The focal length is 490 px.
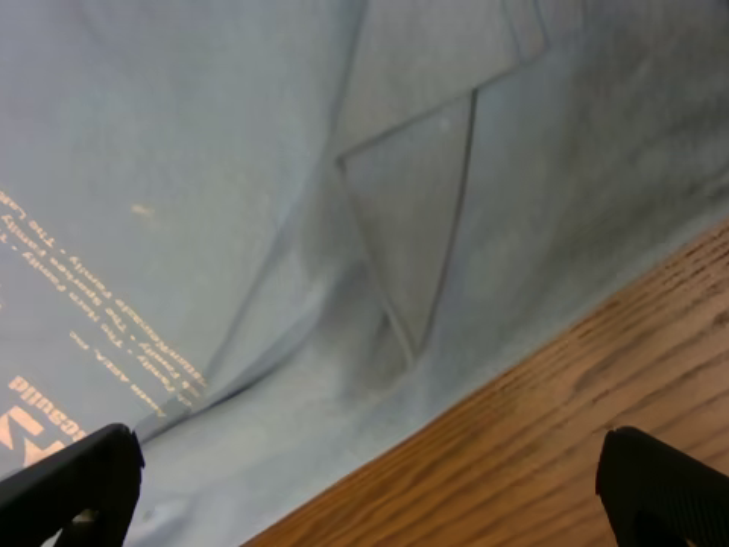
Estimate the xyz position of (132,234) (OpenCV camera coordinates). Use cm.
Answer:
(-8.7, -1.5, 18.4)

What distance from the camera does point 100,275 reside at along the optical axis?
198 millimetres

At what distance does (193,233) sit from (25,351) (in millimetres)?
126

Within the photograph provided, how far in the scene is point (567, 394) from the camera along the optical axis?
0.550 ft

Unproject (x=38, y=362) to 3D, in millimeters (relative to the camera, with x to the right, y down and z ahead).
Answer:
(-155, 42, 235)

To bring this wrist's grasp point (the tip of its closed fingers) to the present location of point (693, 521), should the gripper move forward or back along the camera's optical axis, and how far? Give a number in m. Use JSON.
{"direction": "back", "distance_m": 0.026}

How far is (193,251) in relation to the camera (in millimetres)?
180

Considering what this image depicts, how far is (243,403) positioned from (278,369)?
0.092ft

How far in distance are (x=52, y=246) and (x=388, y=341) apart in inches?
5.53

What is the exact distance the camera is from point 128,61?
15.3 cm

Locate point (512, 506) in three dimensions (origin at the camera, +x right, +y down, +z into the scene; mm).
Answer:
(60, 94, 197)

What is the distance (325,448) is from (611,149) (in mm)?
154

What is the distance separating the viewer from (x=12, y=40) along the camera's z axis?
161 mm

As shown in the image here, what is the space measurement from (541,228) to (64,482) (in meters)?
0.12

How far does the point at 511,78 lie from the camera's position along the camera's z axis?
125 mm

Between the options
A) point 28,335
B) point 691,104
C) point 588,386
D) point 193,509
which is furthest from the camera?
point 193,509

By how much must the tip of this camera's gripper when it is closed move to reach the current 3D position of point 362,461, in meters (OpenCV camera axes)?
(-0.002, 0.043, 0.109)

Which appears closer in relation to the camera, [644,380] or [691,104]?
[691,104]

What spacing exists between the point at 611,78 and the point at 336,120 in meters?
0.07

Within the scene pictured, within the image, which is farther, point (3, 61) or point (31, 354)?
point (31, 354)

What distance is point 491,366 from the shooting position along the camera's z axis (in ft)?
0.54

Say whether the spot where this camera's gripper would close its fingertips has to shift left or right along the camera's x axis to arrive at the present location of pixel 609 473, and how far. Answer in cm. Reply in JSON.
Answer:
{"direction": "right", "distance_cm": 4.5}

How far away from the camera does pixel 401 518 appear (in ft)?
0.71

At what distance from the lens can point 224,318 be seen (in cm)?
19.1

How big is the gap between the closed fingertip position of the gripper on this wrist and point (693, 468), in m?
0.05

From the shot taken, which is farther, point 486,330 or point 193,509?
point 193,509

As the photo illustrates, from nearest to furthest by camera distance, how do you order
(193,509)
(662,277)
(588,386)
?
(662,277)
(588,386)
(193,509)
